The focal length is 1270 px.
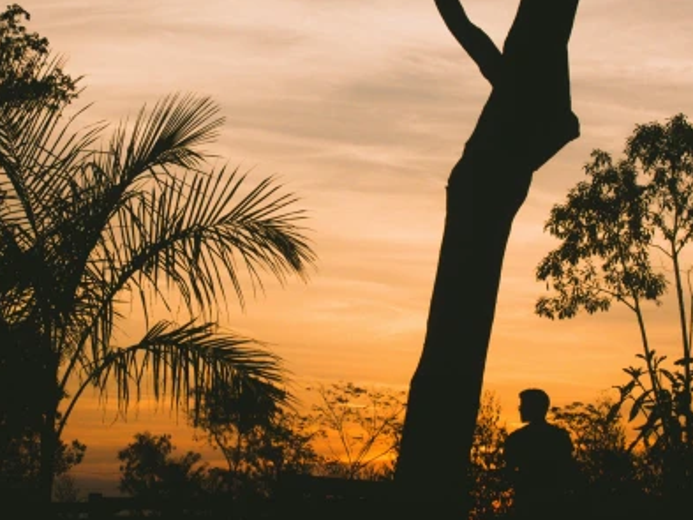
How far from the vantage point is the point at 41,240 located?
31.8 ft

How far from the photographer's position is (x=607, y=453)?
793cm

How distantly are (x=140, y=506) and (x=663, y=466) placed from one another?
132 inches

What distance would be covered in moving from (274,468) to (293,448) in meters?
0.67

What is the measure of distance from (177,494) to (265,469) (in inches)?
398

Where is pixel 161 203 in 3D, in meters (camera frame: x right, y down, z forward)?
(-1.45, -0.44, 9.84)

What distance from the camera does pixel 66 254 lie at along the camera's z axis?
9665 millimetres

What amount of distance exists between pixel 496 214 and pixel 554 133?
67 cm

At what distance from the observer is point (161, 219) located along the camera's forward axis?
9.81 meters

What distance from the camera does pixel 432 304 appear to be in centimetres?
695

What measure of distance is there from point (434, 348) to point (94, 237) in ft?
12.9

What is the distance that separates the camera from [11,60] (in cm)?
1657

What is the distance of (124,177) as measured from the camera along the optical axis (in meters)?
9.96

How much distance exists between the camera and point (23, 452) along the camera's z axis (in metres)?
13.8

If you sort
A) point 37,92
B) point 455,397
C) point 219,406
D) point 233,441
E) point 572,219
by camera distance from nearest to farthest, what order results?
1. point 455,397
2. point 219,406
3. point 37,92
4. point 233,441
5. point 572,219

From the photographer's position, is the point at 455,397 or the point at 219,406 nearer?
the point at 455,397

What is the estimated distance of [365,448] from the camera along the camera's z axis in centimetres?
1602

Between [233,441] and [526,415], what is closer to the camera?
[526,415]

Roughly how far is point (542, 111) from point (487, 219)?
72 cm

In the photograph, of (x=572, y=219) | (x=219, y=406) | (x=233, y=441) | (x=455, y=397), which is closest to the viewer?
(x=455, y=397)

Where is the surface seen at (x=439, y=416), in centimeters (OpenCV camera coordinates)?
(49, 83, 676)

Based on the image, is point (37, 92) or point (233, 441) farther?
point (233, 441)

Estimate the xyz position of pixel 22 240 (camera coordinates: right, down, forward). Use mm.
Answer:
(-2531, -150, 9770)
